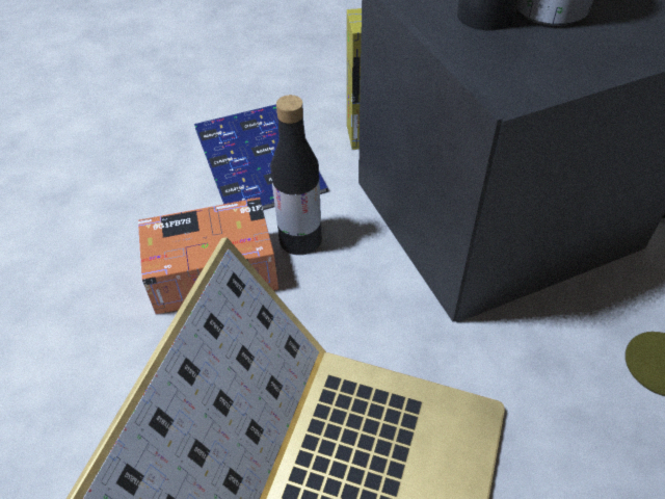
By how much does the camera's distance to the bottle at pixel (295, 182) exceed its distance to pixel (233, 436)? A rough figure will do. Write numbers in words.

fifteen centimetres

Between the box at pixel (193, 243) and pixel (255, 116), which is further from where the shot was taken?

pixel (255, 116)

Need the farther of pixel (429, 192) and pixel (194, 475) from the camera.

pixel (429, 192)

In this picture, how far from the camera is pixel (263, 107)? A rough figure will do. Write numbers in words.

one hundred eight centimetres

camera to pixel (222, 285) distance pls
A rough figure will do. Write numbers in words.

sixty-five centimetres

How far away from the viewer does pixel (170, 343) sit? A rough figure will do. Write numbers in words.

fifty-eight centimetres

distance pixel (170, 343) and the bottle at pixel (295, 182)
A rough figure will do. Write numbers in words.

twenty-seven centimetres

